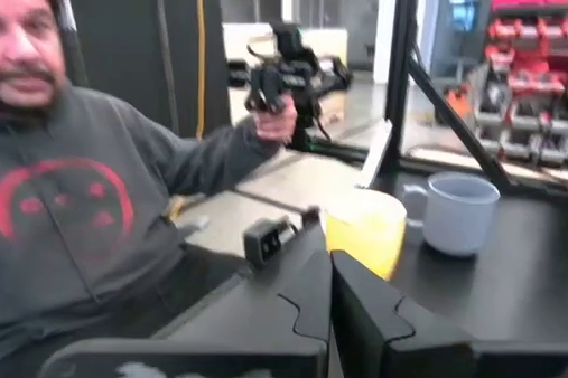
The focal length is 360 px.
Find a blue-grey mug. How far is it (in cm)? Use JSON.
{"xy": [458, 210], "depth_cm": 45.0}
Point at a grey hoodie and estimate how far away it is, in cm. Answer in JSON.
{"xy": [68, 201], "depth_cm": 56.3}
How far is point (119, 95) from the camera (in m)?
2.236
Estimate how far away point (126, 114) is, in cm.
67.8
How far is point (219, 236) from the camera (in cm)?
211.3
